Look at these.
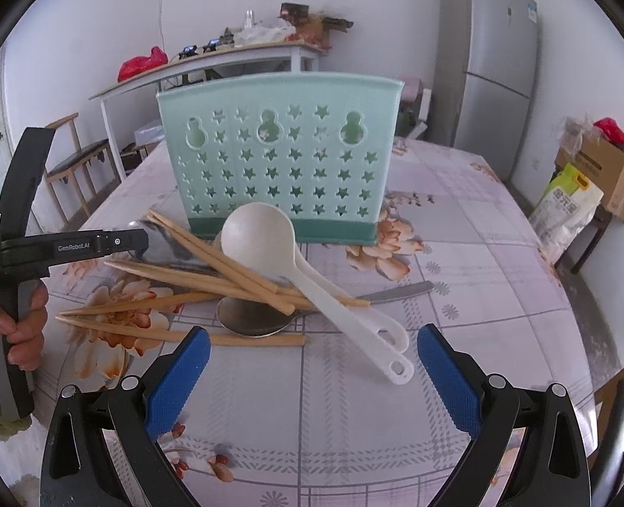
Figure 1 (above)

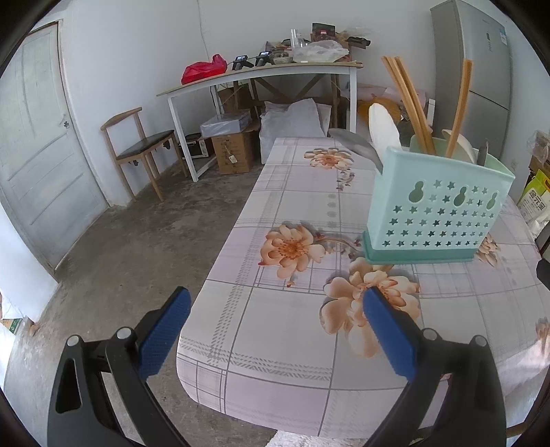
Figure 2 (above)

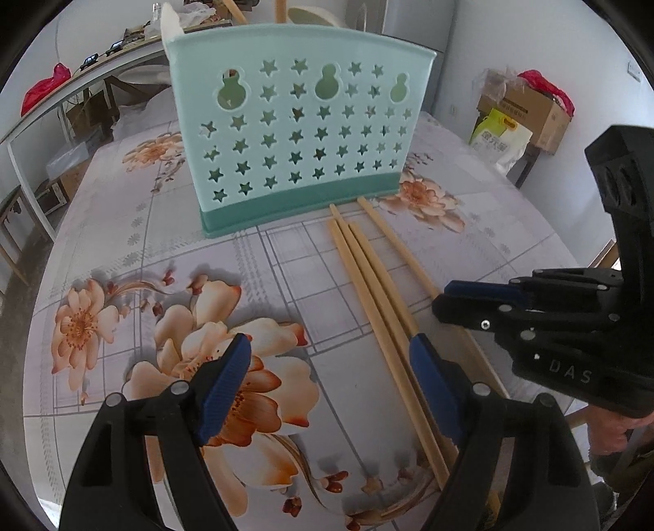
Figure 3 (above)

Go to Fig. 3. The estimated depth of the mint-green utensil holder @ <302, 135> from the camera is 15 cm.
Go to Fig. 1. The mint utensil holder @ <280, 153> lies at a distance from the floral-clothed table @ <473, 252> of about 20 cm.
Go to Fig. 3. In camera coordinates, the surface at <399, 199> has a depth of 23 cm.
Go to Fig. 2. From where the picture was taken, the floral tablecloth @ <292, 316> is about 20 cm away.
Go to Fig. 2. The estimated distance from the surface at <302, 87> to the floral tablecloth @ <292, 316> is 214 cm.
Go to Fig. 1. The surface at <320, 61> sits 157 cm from the camera.
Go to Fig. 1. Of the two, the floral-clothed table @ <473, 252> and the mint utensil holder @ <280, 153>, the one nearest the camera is the mint utensil holder.
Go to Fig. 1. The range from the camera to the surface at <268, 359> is 14 cm.
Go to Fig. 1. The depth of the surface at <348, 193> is 19 cm.
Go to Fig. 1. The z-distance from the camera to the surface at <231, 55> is 69 cm.
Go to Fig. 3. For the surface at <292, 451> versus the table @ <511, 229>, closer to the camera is the surface at <292, 451>.
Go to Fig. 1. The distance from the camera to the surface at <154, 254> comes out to 20 cm.
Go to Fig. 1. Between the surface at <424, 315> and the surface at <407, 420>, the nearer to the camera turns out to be the surface at <407, 420>.
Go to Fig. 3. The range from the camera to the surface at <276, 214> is 19 cm.
